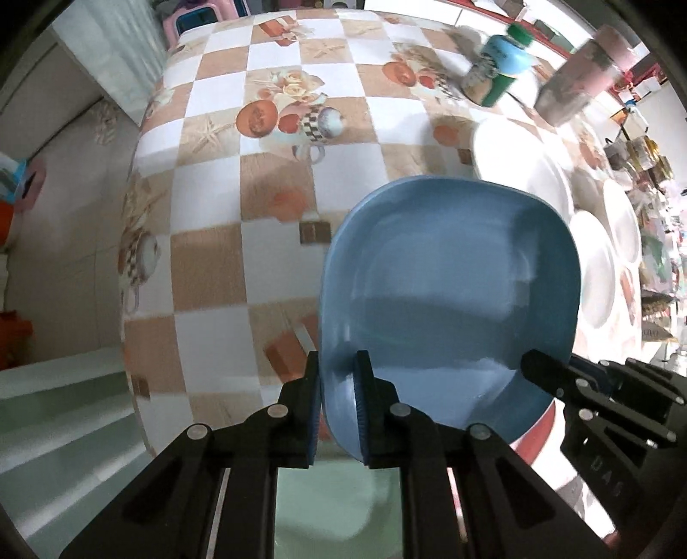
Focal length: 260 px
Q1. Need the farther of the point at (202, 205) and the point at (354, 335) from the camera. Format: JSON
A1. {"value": "point at (202, 205)"}

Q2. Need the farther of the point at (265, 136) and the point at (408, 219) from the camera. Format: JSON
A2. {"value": "point at (265, 136)"}

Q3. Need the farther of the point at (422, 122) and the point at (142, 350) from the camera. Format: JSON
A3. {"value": "point at (422, 122)"}

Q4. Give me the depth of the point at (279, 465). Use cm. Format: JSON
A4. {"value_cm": 6.1}

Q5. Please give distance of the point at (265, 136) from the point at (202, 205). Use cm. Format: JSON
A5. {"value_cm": 8.3}

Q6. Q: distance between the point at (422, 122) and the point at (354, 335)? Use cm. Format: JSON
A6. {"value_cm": 22.2}

